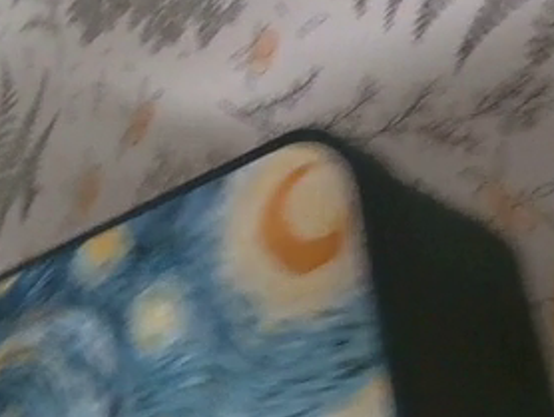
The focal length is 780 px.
Which sits closer to the camera, the spot at [182, 144] or the spot at [279, 334], in this frame?
The spot at [279, 334].
Which sits closer to the camera, the spot at [409, 220] or the spot at [397, 368], in this frame?
The spot at [397, 368].
Looking at this photo, what's the depth of the spot at [244, 292]? A rough figure will do.
143 millimeters.
Roughly how far is the spot at [397, 368] from the spot at [279, 334] in the actual scene? A rough figure will do.
24 millimeters.
What's the range from the camera to the spot at [212, 346]? A rough figure will do.
145 millimeters.
How far away from the viewer does the spot at [421, 352] sit? A rough figure will do.
126 millimeters.
What's the as-the-crow-flies distance from the spot at [212, 346] to the spot at [421, 352]? A rough figure will do.
39 millimeters.
